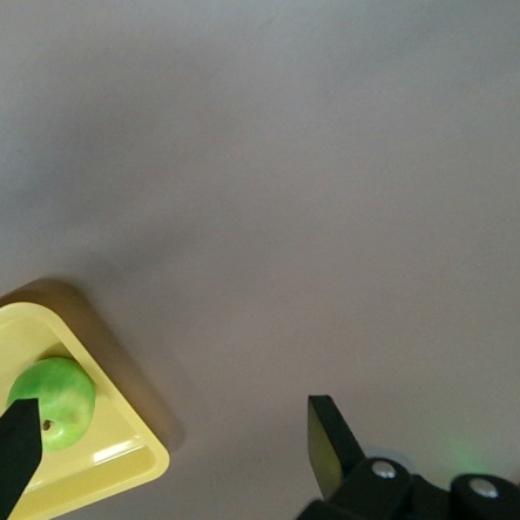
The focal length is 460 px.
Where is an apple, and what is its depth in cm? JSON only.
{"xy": [54, 402], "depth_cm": 40.6}
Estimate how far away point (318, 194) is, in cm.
39.7
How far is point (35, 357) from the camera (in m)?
0.45
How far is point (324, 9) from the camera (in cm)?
33.1
